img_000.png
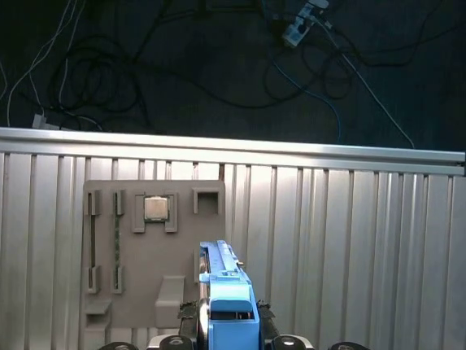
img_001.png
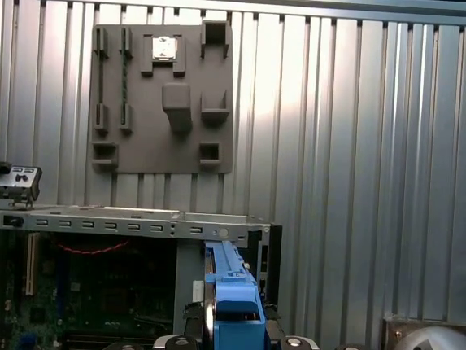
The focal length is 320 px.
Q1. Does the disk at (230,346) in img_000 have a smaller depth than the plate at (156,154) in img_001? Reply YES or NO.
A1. YES

